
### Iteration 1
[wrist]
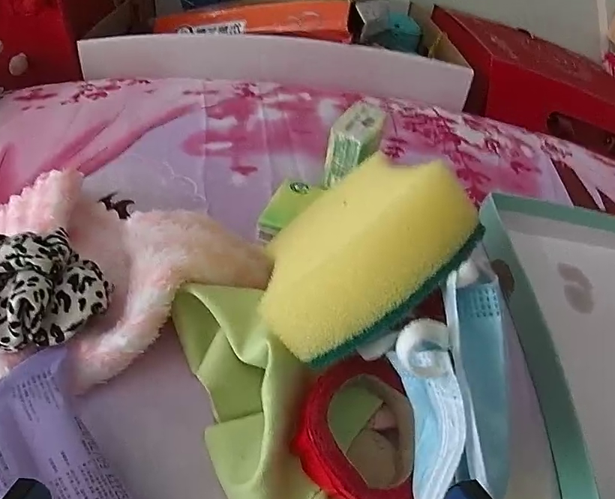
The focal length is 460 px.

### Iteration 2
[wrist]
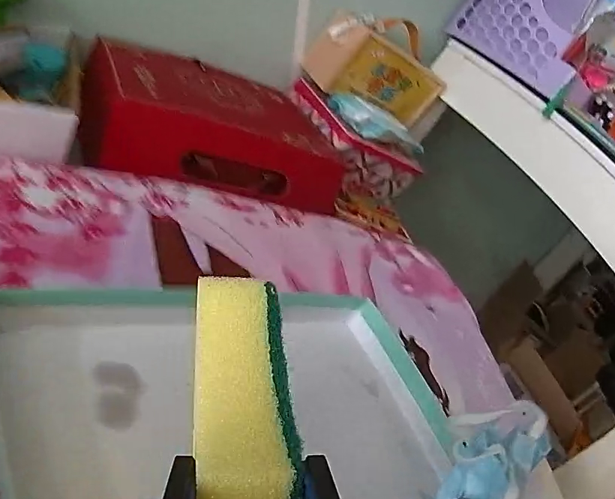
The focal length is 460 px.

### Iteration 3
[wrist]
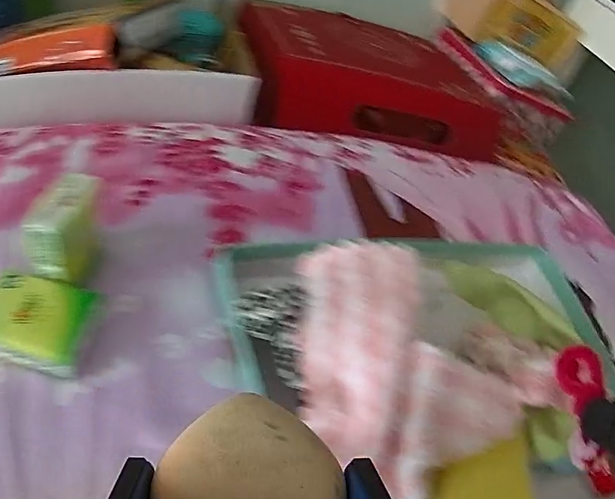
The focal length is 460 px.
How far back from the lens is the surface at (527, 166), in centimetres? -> Around 68.6 cm
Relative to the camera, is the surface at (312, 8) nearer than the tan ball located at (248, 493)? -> Nope
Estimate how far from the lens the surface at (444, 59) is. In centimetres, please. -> Around 69.5 cm
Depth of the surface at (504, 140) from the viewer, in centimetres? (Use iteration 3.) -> Around 70.5 cm
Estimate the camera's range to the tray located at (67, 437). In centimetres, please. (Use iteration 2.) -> Around 18.8 cm
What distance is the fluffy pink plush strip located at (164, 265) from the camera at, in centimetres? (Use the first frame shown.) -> Around 18.5 cm
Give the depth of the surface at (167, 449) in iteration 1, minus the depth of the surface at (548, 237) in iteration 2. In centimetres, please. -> -149.0 cm
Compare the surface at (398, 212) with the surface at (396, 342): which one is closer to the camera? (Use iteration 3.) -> The surface at (396, 342)
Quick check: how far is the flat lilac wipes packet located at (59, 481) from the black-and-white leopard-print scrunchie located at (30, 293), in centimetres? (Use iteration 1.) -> Around 7.6 cm
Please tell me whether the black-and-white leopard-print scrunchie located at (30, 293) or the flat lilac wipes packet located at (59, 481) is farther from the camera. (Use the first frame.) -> The black-and-white leopard-print scrunchie
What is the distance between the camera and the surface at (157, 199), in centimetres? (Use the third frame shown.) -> Around 32.2 cm
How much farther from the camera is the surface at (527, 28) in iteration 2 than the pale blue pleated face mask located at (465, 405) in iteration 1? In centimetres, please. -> 54.3 cm
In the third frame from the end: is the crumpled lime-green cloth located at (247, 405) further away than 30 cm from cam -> Nope
